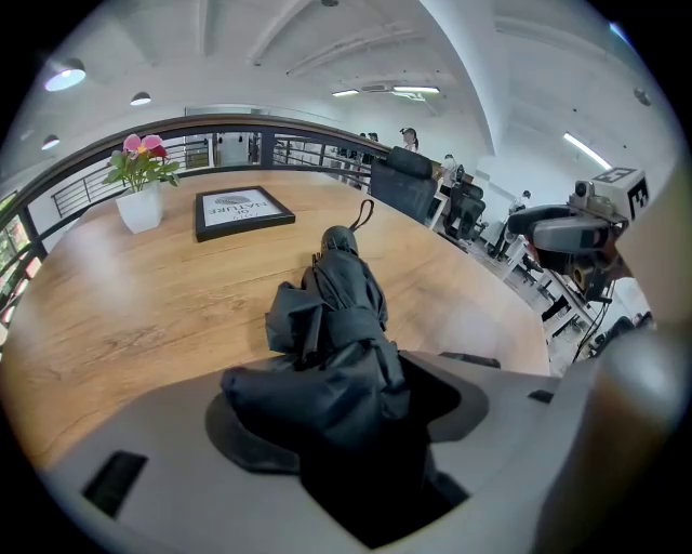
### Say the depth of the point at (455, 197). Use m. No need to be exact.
~1.76 meters

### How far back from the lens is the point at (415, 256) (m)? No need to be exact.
~0.28 meters

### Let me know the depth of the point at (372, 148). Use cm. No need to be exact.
~90 centimeters

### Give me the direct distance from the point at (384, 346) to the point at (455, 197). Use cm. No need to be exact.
~241 centimeters

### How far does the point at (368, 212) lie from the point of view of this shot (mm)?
~395 millimeters

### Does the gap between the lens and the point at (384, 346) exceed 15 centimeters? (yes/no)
no

